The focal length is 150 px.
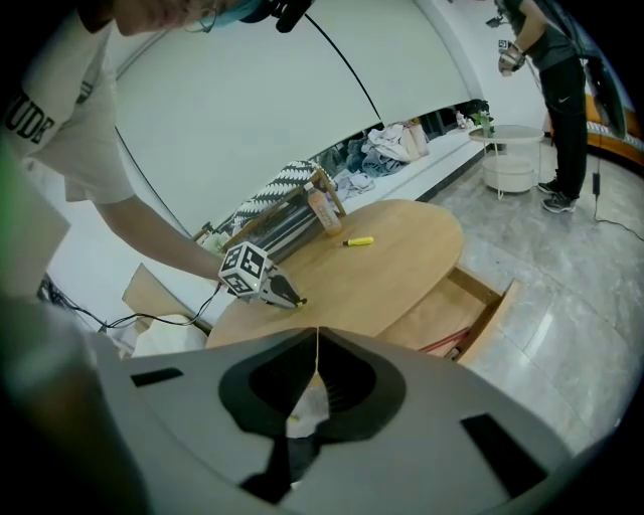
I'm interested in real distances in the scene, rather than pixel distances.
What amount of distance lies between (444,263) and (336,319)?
262 millimetres

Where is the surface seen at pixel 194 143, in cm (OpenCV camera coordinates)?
(-83.7, -75.2, 70.7)

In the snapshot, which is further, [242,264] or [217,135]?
[217,135]

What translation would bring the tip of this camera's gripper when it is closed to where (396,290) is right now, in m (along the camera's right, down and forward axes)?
(0.168, 0.020, 0.185)

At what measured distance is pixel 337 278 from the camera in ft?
1.359

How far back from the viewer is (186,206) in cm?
87.7

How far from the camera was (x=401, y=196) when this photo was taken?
3.448 feet

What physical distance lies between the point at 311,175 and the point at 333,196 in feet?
0.469

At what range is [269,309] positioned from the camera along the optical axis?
1.556 ft

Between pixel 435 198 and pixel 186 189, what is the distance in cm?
199.7

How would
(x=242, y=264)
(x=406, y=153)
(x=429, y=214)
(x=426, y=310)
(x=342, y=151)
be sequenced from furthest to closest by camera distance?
(x=342, y=151) → (x=406, y=153) → (x=429, y=214) → (x=426, y=310) → (x=242, y=264)

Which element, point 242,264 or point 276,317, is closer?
point 242,264

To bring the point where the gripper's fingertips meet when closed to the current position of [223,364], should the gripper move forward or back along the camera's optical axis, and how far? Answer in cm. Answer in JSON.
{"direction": "back", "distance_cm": 5.8}

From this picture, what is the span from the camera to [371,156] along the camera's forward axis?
3.407ft

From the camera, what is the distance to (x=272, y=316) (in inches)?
17.32

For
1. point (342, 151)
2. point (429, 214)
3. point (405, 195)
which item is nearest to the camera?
point (429, 214)

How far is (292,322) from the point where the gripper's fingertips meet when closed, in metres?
0.307

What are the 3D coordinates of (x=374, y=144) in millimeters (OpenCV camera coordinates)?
(420, -840, 966)

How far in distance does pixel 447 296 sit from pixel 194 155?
4.805 feet

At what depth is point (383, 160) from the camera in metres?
0.951

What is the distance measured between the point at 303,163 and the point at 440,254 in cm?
58.3

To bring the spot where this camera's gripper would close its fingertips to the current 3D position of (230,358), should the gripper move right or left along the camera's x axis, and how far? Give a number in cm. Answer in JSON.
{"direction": "left", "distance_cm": 3.2}

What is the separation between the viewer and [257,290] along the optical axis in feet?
0.913

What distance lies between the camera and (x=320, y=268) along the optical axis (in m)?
0.491

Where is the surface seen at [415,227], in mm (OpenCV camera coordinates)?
(272, -78, 388)

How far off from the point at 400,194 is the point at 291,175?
90.2 cm
